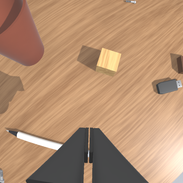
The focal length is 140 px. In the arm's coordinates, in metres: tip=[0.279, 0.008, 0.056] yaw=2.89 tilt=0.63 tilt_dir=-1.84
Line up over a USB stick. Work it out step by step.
USB stick: pixel (168, 86)
Spot straight below the gripper: (88, 122)
Error right in the image ≈ 0.124 m
Error up in the image ≈ 0.057 m
Image right, in the arm's axes = (cos(yaw), sin(yaw)) = (cos(2.89), sin(2.89)) = (-0.969, 0.249)
Image up, in the arm's axes = (-sin(yaw), cos(yaw)) = (-0.249, -0.969)
Move = error right × image right + error up × image up = 0.124 × (-0.969, 0.249) + 0.057 × (-0.249, -0.969) = (-0.134, -0.024) m
Goal = tip + move = (0.279, 0.008) + (-0.134, -0.024) = (0.145, -0.016) m
Distance to move = √((-0.134)² + (-0.024)²) = 0.136 m
Lined up before the move (within 0.02 m)? 0.136 ≥ 0.02, so no
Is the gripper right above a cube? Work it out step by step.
Cube: pixel (108, 62)
Spot straight below the gripper: (88, 122)
Error right in the image ≈ 0.023 m
Error up in the image ≈ 0.081 m
Image right, in the arm's axes = (cos(yaw), sin(yaw)) = (cos(2.89), sin(2.89)) = (-0.969, 0.249)
Image up, in the arm's axes = (-sin(yaw), cos(yaw)) = (-0.249, -0.969)
Move = error right × image right + error up × image up = 0.023 × (-0.969, 0.249) + 0.081 × (-0.249, -0.969) = (-0.042, -0.073) m
Goal = tip + move = (0.279, 0.008) + (-0.042, -0.073) = (0.237, -0.065) m
Distance to move = √((-0.042)² + (-0.073)²) = 0.084 m
Lined up (within 0.02 m)? 0.084 ≥ 0.02, so no
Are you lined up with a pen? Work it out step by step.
Pen: pixel (37, 140)
Spot straight below the gripper: (88, 122)
Error right in the image ≈ -0.073 m
Error up in the image ≈ -0.030 m
Image right, in the arm's axes = (cos(yaw), sin(yaw)) = (cos(2.89), sin(2.89)) = (-0.969, 0.249)
Image up, in the arm's axes = (-sin(yaw), cos(yaw)) = (-0.249, -0.969)
Move = error right × image right + error up × image up = -0.073 × (-0.969, 0.249) + (-0.030) × (-0.249, -0.969) = (0.078, 0.011) m
Goal = tip + move = (0.279, 0.008) + (0.078, 0.011) = (0.357, 0.019) m
Distance to move = √(0.078² + 0.011²) = 0.079 m
Lined up (within 0.02 m)? 0.079 ≥ 0.02, so no
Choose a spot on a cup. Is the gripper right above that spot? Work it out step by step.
Cup: pixel (14, 38)
Spot straight below the gripper: (88, 122)
Error right in the image ≈ -0.077 m
Error up in the image ≈ 0.083 m
Image right, in the arm's axes = (cos(yaw), sin(yaw)) = (cos(2.89), sin(2.89)) = (-0.969, 0.249)
Image up, in the arm's axes = (-sin(yaw), cos(yaw)) = (-0.249, -0.969)
Move = error right × image right + error up × image up = -0.077 × (-0.969, 0.249) + 0.083 × (-0.249, -0.969) = (0.054, -0.100) m
Goal = tip + move = (0.279, 0.008) + (0.054, -0.100) = (0.333, -0.092) m
Distance to move = √(0.054² + (-0.100)²) = 0.114 m
Lined up (within 0.02 m)? 0.114 ≥ 0.02, so no
